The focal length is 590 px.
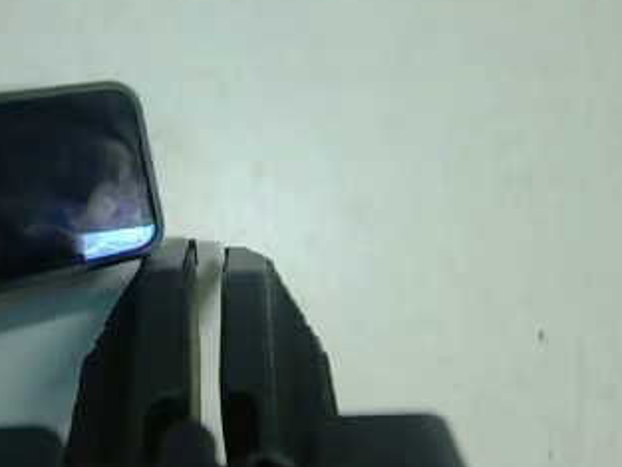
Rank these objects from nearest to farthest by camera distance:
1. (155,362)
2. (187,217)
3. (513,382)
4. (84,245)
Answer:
(155,362)
(84,245)
(187,217)
(513,382)

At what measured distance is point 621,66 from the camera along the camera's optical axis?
0.604 feet

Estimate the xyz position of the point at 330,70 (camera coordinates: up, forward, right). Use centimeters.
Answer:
(3.7, 14.3, 0.4)

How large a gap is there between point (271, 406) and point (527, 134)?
0.404 feet

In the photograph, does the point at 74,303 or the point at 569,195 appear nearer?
the point at 74,303

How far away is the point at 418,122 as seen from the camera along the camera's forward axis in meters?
0.15

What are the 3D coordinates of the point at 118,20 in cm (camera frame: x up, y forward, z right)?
(4.4, 12.1, -4.0)

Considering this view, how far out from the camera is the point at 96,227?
107mm

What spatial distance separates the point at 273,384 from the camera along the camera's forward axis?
0.249ft

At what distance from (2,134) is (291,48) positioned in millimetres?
67

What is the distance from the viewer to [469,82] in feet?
0.53

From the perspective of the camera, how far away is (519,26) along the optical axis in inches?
6.63

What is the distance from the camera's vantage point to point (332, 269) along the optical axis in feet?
0.47

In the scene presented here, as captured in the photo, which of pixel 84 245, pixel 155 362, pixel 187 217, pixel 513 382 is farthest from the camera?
pixel 513 382

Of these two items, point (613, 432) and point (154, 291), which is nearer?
point (154, 291)

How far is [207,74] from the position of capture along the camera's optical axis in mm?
129

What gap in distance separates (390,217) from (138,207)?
6.5cm

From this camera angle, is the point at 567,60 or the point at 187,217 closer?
the point at 187,217

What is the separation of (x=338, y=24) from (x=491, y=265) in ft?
0.23

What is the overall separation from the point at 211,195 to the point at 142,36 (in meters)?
0.04

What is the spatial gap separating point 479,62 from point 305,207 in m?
0.06

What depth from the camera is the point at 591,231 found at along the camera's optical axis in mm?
175

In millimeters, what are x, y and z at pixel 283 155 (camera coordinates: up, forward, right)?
(18, 137, -7)
